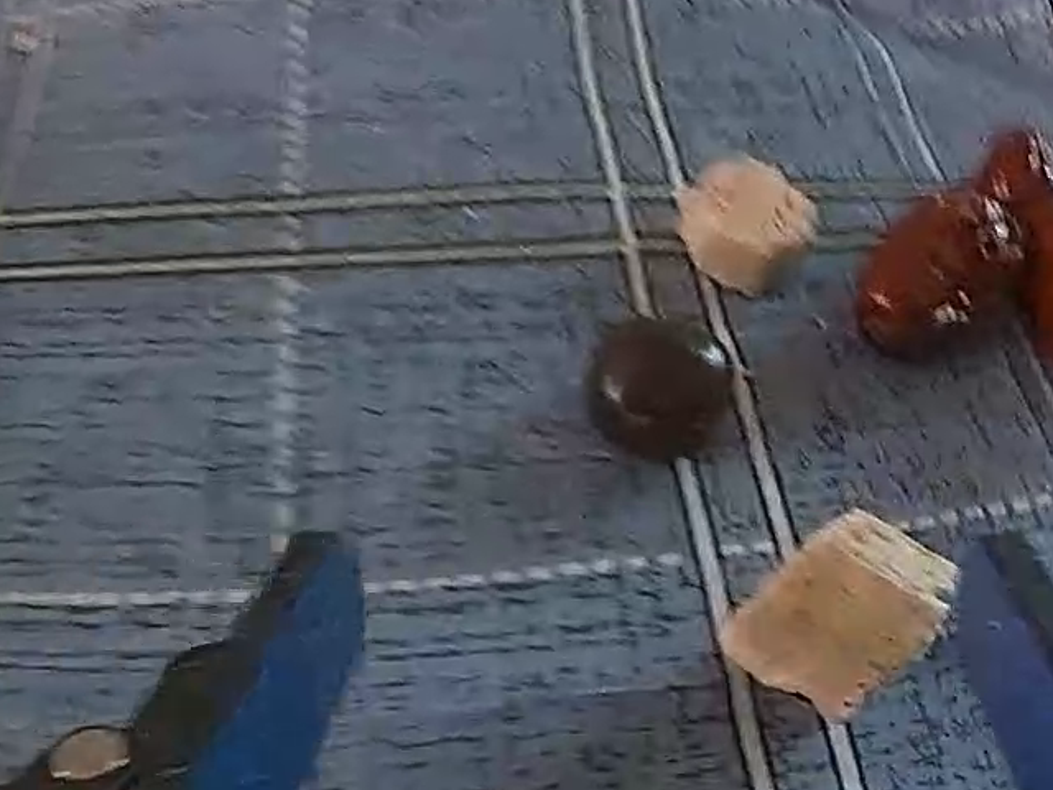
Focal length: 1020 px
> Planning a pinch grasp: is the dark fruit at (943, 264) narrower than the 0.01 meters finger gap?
no
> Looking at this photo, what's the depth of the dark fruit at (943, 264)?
approximately 20.1 centimeters
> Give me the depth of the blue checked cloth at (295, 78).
approximately 22.9 centimeters
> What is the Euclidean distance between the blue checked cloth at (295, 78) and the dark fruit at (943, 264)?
approximately 15.4 centimeters
